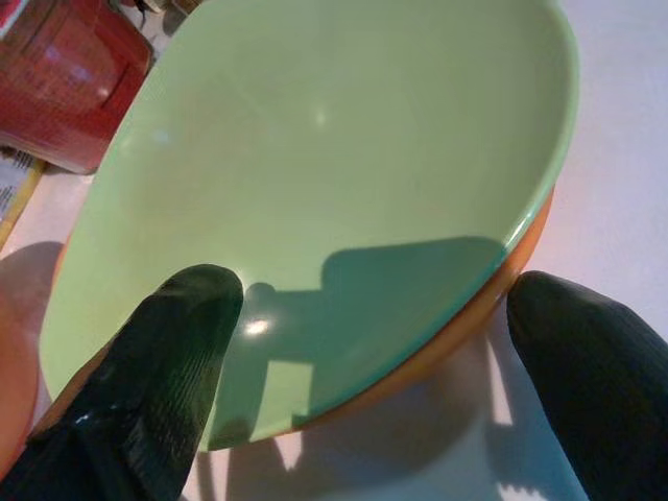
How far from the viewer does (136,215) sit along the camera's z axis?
7.75 inches

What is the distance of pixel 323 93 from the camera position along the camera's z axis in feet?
0.53

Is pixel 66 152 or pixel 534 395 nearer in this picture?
pixel 534 395

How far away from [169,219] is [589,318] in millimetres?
169

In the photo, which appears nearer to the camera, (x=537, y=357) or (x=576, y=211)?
(x=537, y=357)

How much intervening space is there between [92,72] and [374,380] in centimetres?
25.0

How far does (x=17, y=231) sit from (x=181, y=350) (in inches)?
13.01

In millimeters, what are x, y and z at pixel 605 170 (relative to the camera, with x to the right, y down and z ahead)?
(77, -23, 120)

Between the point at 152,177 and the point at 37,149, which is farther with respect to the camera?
the point at 37,149

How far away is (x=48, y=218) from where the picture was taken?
0.990 feet

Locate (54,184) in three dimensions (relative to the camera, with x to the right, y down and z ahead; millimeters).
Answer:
(-209, -50, 316)

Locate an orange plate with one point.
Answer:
(480, 313)

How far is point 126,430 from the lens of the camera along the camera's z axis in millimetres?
57

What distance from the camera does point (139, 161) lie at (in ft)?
0.68

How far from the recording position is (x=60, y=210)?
29.7 centimetres

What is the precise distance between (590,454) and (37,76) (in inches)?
11.14

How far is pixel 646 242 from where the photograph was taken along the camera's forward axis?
0.359 ft

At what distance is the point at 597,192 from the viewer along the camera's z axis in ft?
0.39
